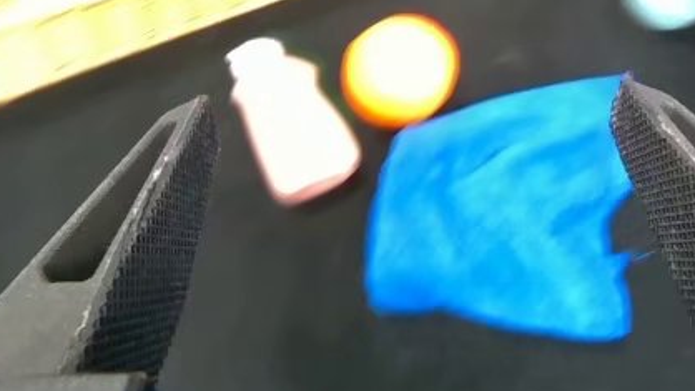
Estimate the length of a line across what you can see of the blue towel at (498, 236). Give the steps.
Physical size ≈ 15.0 cm
Edge pixels: (498, 98), (498, 325)
Size in the image = 325 - 98 = 227 px
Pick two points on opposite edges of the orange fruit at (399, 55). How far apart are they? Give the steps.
Physical size ≈ 7.6 cm
Edge pixels: (399, 15), (399, 127)
Size in the image = 127 - 15 = 112 px
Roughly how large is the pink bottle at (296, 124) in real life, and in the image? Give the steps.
Physical size ≈ 11.6 cm
Edge pixels: (260, 38), (324, 191)
Size in the image = √((324 - 260)² + (191 - 38)²) = 166 px
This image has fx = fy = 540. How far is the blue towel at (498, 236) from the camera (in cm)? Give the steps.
Depth = focal length × physical size / size in the image = 540 × 15.0 / 227 = 35.7 cm
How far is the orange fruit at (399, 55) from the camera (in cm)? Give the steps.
Depth = focal length × physical size / size in the image = 540 × 7.6 / 112 = 36.6 cm
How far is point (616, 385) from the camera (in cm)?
32.0
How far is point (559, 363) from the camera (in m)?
0.321
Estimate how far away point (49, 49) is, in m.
0.338
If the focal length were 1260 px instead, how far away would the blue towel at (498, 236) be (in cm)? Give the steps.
Depth = focal length × physical size / size in the image = 1260 × 15.0 / 227 = 83.3 cm
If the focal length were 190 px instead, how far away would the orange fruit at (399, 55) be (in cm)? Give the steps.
Depth = focal length × physical size / size in the image = 190 × 7.6 / 112 = 12.9 cm
